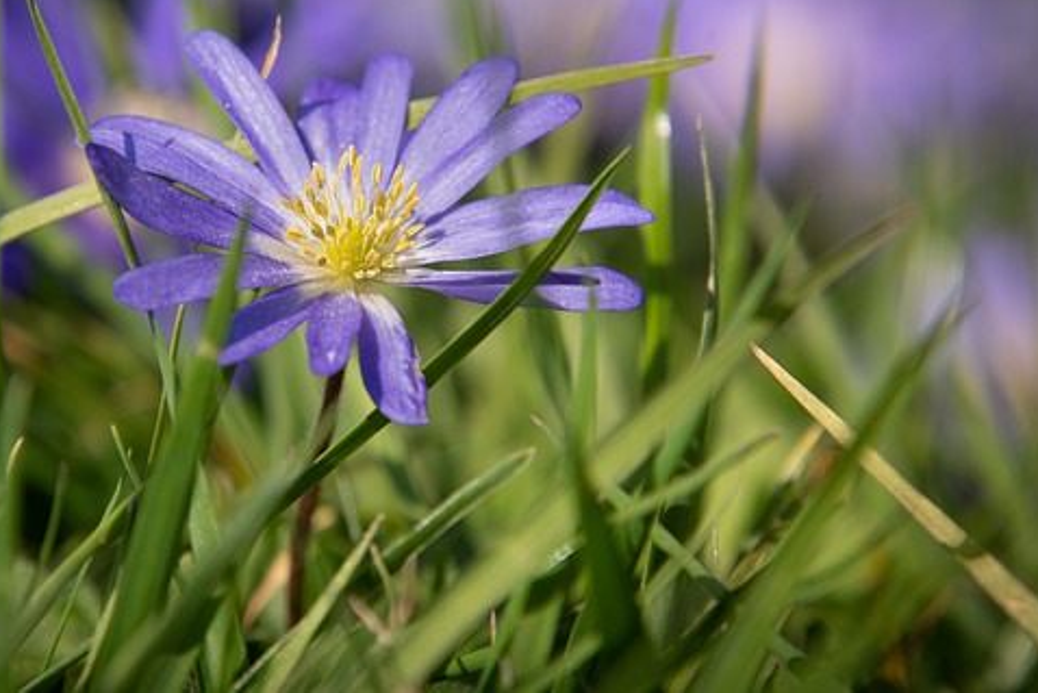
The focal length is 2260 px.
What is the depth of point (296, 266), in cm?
15.3
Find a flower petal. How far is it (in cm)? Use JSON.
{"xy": [546, 292], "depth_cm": 14.5}
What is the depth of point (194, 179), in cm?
15.0
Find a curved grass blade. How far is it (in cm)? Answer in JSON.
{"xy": [580, 79], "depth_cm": 16.1}
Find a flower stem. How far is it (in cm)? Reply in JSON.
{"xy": [311, 498], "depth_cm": 15.1}
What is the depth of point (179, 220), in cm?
14.6
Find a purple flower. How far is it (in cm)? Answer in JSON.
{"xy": [348, 207], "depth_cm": 15.7}
